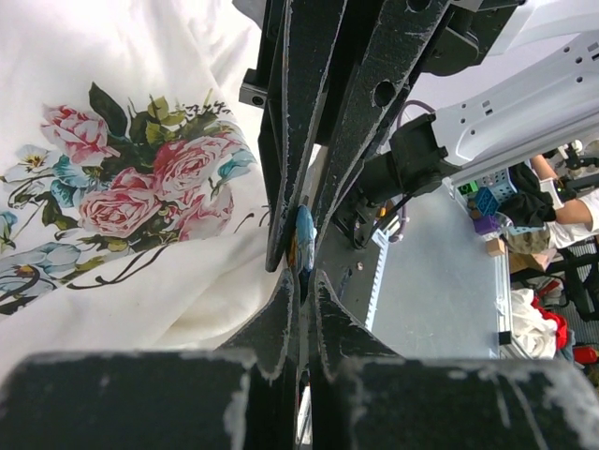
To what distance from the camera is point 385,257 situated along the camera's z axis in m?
0.589

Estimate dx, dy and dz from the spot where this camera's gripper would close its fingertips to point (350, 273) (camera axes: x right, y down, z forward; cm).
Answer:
(6.3, 4.2, 36.4)

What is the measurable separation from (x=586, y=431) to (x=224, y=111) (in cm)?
44.8

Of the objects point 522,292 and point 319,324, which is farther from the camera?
point 522,292

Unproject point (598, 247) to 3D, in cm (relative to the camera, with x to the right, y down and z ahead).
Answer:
(227.5, 16.7, 297.8)

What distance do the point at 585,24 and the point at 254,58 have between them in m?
0.360

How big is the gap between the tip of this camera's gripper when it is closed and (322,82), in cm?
7.2

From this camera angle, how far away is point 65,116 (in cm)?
31.9

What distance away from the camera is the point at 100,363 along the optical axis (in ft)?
0.110

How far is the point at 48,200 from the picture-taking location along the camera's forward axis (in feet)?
0.951

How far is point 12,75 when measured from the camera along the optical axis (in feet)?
0.986

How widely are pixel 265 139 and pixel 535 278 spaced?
409.1cm

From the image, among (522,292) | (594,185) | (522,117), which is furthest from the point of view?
(594,185)

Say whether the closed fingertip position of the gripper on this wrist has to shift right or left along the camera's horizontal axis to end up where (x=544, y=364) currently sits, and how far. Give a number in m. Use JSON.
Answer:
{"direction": "right", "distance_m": 0.018}

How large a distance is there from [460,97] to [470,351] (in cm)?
47.9

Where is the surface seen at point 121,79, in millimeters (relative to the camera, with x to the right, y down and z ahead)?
(-160, -131, 366)

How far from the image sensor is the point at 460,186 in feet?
2.948

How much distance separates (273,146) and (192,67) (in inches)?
11.32

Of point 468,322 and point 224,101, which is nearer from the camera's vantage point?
point 224,101

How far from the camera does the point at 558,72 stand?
1.293 ft

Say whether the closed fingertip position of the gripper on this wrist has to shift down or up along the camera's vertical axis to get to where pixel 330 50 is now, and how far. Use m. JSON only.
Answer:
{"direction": "up", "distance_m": 0.082}

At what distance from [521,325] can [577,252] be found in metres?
2.915

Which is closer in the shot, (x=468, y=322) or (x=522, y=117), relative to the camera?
(x=522, y=117)

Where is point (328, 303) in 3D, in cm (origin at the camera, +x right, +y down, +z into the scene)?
(0.8, 2.1, 10.6)

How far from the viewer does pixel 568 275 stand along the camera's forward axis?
11.338ft

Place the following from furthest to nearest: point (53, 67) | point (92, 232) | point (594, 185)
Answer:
1. point (594, 185)
2. point (53, 67)
3. point (92, 232)

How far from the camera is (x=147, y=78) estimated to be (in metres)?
0.387
